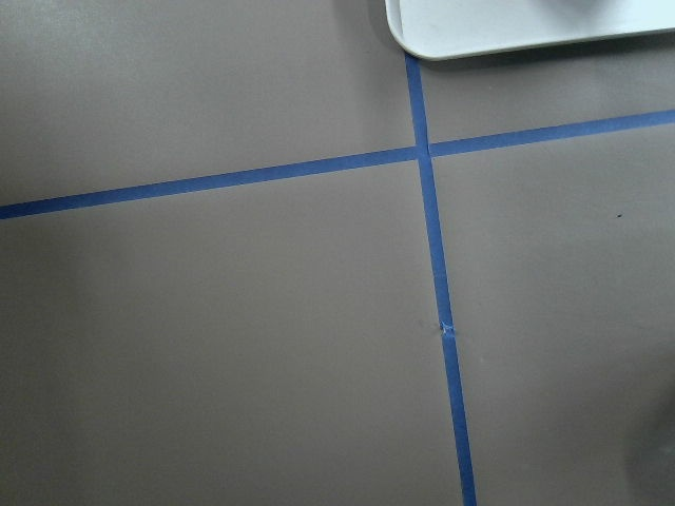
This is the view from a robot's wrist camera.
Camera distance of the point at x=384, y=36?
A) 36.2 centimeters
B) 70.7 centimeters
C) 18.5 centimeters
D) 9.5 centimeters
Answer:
A)
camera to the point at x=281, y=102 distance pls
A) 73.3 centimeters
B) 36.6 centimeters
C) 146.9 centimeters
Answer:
B)
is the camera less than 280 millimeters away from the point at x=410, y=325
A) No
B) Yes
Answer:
A)
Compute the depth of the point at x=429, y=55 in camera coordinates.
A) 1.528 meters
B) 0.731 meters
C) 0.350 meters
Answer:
C)
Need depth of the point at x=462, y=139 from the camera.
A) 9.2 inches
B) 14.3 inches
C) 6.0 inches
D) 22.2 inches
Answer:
B)
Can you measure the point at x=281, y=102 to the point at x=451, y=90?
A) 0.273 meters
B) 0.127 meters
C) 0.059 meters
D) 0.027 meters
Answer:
B)
